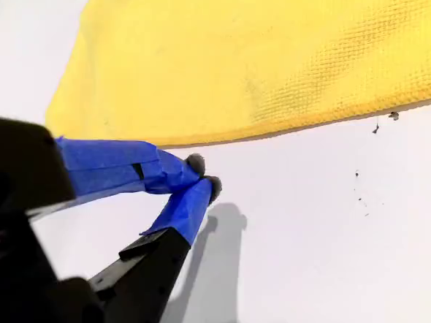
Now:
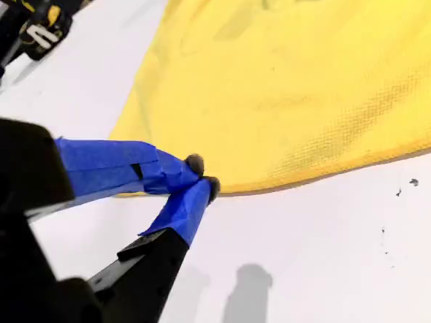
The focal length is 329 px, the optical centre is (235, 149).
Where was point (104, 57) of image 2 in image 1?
[47, 0]
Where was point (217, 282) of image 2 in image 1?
hidden
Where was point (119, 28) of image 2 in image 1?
out of view
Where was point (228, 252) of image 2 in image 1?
hidden
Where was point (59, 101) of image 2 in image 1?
[1, 54]
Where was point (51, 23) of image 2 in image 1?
out of view
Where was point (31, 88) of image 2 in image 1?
out of view
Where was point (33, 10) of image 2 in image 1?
out of view
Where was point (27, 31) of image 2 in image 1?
out of view
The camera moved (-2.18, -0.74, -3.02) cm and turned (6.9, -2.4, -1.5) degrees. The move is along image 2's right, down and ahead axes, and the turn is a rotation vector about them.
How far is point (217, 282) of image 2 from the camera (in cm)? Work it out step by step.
Same point in image 1: hidden, so can't triangulate
Depth by eye ≈ 18.8 cm
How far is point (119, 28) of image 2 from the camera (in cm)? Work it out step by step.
Same point in image 1: out of view, so can't triangulate
Depth by eye ≈ 42.9 cm
